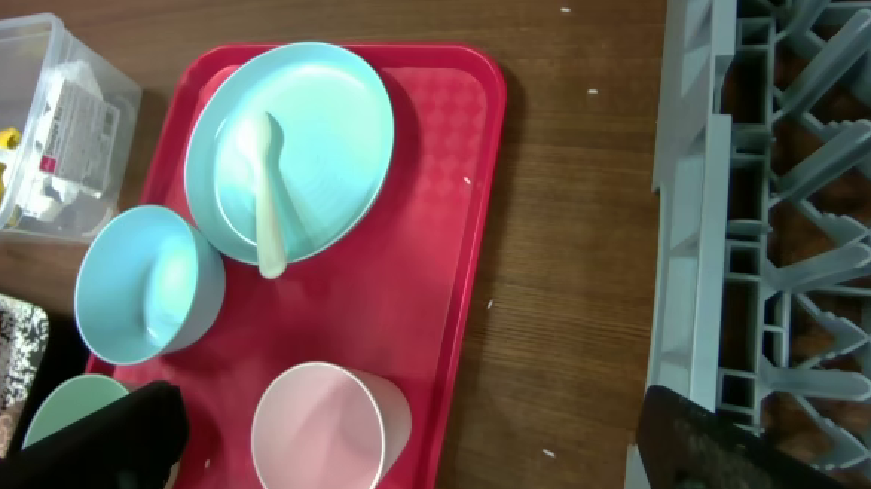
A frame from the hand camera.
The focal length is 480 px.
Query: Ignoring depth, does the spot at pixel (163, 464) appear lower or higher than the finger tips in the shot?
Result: Lower.
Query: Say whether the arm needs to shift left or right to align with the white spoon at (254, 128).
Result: left
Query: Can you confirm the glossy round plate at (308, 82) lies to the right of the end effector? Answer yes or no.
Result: No.
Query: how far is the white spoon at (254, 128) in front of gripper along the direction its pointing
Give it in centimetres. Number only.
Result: 33.1
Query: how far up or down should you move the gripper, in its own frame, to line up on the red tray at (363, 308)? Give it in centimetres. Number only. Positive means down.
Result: 12.2
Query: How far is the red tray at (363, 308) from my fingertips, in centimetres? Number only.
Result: 25.1
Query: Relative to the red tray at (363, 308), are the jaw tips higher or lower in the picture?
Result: Lower.
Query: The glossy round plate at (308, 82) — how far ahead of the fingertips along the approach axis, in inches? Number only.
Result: 13.6
